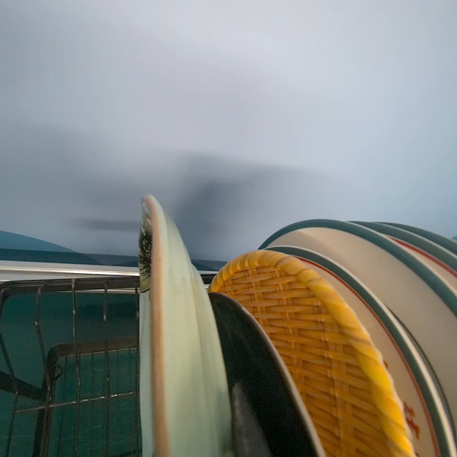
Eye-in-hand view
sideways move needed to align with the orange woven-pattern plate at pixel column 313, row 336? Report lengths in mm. It's 54 mm right.
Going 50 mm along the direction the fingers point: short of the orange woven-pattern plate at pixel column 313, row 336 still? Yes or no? no
